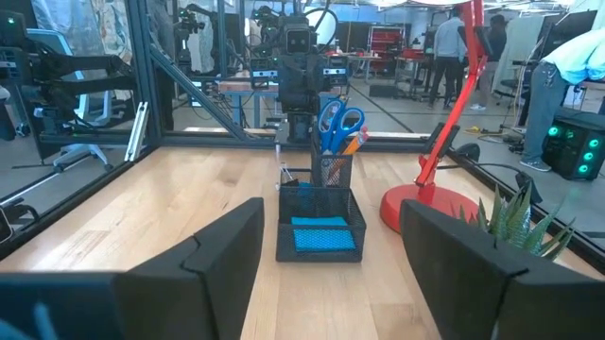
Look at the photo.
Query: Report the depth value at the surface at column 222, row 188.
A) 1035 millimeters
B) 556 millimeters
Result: B)
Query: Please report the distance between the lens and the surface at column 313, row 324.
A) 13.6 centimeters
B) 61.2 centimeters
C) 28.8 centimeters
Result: C)
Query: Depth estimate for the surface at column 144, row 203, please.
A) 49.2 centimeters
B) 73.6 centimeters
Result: A)
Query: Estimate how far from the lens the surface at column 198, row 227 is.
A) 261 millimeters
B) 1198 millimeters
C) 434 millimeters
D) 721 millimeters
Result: C)
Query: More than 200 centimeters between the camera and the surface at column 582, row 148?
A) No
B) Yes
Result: B)
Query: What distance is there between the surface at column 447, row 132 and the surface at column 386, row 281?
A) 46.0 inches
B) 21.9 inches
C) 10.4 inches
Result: C)
